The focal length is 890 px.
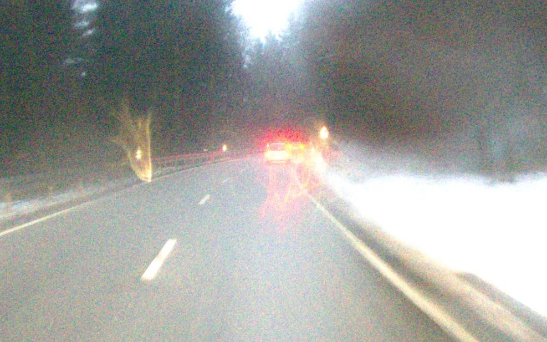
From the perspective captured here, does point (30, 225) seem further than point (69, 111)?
No

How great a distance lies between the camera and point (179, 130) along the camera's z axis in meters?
62.8

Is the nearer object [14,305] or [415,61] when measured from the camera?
[14,305]

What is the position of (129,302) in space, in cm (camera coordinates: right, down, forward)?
(-140, 122, 877)

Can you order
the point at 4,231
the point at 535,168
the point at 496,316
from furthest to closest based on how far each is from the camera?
the point at 535,168
the point at 4,231
the point at 496,316

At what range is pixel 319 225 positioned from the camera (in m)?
17.0

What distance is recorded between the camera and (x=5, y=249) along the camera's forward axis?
41.3 feet

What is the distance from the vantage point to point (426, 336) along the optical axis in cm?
737

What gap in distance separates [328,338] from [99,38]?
36.7m

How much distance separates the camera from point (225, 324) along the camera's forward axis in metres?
7.66

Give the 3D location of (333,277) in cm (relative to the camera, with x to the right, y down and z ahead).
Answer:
(69, 117, 1033)

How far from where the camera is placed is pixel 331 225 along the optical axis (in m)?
17.2

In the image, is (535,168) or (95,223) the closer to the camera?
(95,223)

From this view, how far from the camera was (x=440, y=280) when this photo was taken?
1032cm

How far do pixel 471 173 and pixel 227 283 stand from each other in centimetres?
1448

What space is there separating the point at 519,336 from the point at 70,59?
33418 mm

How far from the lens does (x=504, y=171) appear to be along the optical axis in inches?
935

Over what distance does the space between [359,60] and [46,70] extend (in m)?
29.8

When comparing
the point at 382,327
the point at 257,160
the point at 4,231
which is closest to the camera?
the point at 382,327

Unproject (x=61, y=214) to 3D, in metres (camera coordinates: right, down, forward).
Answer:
(-4.43, 0.87, 18.69)

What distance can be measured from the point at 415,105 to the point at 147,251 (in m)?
27.8

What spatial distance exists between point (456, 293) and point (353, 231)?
21.1 feet

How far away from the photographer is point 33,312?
8.07 metres
